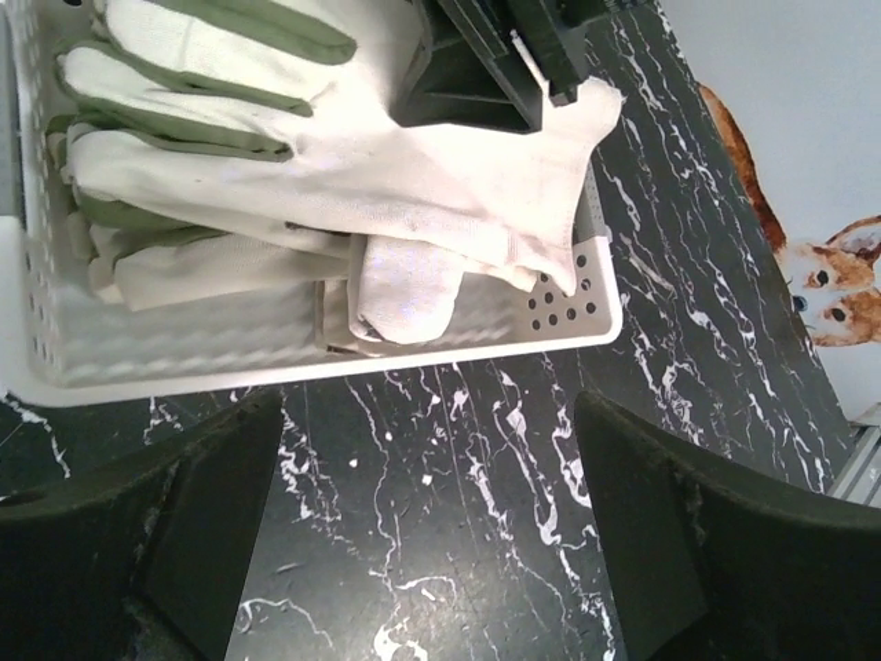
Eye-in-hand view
(1) Should the jaws be shifted right to match up with the white storage basket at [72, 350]? Answer yes or no.
Solution: No
(2) Tell me how much farther the gripper must advance to line up with the white storage basket. I need it in cm.
Solution: 7.1 cm
